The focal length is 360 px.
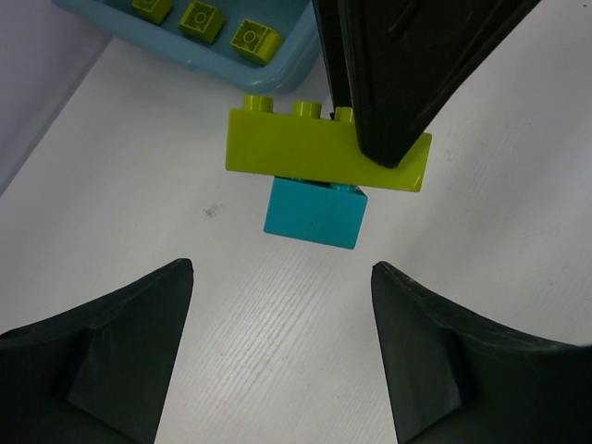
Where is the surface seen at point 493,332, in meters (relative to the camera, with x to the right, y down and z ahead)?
(0.043, 0.023, 0.077)

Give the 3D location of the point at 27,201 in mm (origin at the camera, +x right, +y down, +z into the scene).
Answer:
(-318, -32, 429)

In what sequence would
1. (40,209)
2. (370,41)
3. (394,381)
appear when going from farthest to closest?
(40,209)
(394,381)
(370,41)

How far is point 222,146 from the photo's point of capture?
383 mm

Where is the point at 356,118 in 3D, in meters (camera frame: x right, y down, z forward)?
(0.019, -0.032, 0.105)

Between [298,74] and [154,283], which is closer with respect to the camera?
[154,283]

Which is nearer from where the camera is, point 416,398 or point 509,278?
point 416,398

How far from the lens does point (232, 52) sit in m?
0.397

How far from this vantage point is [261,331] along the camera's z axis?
1.083 ft

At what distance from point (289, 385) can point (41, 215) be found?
13.63 inches

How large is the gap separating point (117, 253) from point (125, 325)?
32.4 cm

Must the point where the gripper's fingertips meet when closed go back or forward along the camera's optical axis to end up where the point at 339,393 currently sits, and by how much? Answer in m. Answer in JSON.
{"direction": "forward", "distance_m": 0.154}

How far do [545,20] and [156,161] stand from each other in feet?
1.342

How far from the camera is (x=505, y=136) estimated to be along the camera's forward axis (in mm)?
319

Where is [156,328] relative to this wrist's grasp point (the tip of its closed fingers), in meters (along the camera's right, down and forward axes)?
(-0.037, 0.015, -0.036)

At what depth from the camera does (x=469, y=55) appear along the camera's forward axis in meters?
0.092

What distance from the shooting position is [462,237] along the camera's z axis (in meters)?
0.309

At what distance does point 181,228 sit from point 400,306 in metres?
0.304

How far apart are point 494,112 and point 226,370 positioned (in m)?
0.339

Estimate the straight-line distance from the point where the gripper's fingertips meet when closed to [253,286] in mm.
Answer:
198

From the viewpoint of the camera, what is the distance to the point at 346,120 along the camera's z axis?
0.113 metres

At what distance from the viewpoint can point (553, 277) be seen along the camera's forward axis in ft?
0.938

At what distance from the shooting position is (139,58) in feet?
1.440

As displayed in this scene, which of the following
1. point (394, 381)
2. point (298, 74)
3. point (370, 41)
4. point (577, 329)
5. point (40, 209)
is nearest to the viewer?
point (370, 41)

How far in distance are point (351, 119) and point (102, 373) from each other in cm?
9.6

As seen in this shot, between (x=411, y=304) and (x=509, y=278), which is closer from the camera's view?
(x=411, y=304)

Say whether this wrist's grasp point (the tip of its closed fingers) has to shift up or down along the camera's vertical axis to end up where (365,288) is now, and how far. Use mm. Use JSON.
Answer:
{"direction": "down", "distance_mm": 36}
